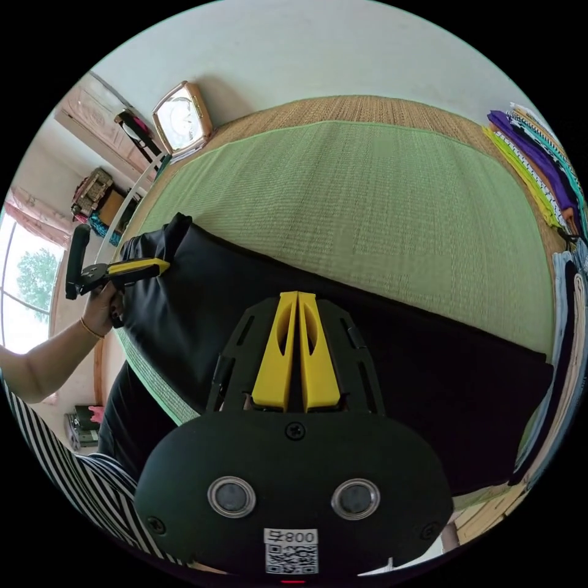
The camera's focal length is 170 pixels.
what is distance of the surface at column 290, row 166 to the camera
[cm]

26.4

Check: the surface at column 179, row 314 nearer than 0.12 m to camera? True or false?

False.

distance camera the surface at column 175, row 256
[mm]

292

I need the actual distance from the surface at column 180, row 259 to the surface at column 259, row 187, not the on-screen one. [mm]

206

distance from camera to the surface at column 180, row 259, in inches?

11.2

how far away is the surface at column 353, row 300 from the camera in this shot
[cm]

16.9

